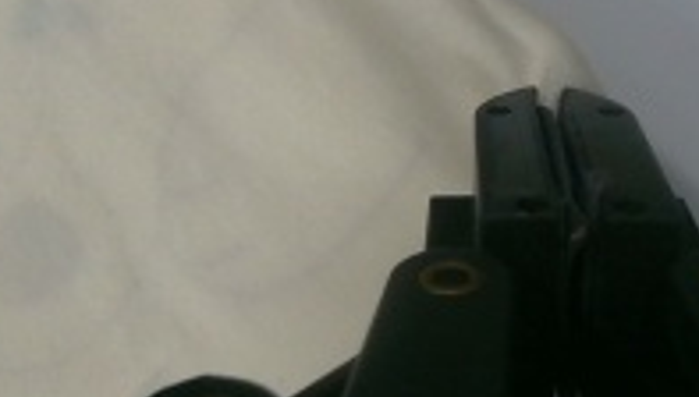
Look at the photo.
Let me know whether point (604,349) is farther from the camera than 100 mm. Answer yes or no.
No.
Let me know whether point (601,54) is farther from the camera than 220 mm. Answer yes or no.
No.
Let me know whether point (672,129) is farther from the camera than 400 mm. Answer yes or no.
No.
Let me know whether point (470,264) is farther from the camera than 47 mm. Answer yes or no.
Yes.
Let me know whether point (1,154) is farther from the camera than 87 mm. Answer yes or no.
Yes.
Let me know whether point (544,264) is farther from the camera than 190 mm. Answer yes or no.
No.
